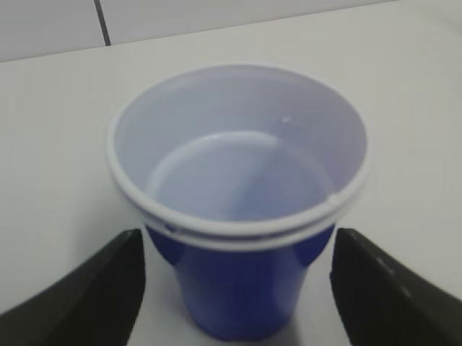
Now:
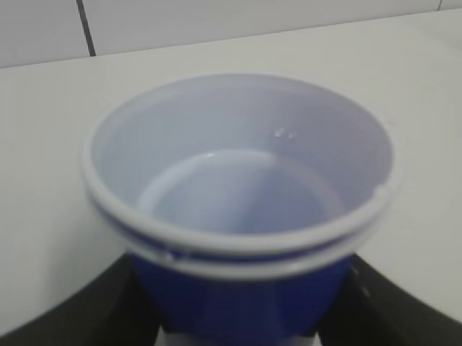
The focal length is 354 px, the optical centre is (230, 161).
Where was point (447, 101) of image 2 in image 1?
[441, 83]
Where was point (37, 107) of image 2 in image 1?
[61, 94]
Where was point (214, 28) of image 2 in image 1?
[221, 16]
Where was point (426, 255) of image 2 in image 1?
[411, 218]
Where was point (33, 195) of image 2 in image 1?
[65, 171]
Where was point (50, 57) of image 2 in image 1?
[69, 47]
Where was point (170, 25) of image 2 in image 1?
[180, 15]
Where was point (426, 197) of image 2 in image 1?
[415, 169]
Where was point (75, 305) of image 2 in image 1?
on the gripper
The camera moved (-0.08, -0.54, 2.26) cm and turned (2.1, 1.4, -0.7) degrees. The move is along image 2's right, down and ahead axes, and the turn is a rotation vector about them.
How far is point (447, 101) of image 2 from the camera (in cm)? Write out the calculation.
Match in image 1: (441, 83)
Lens distortion: small
Without the rotation = (441, 83) rotated by (-2.1, -1.4, 0.7) degrees = (429, 100)
Shift in x = 429 - 447 = -18 px
Pixels from centre = 429 - 230 = 199 px
Depth = (focal length * move right - pixels from centre * move ahead) / shift = (354 * (-0.08) - 199 * 2.26) / (-18) = (-28.32 - 449.74) / (-18) = -478.06 / (-18) = 26.6 cm
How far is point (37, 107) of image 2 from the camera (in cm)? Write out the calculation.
Match in image 1: (61, 94)
Lens distortion: small
Without the rotation = (61, 94) rotated by (-2.1, -1.4, 0.7) degrees = (52, 105)
Shift in x = 52 - 37 = 15 px
Pixels from centre = 52 - 230 = -178 px
Depth = (focal length * move right - pixels from centre * move ahead) / shift = (354 * (-0.08) - (-178) * 2.26) / 15 = (-28.32 - (-402.28)) / 15 = 373.96 / 15 = 24.9 cm
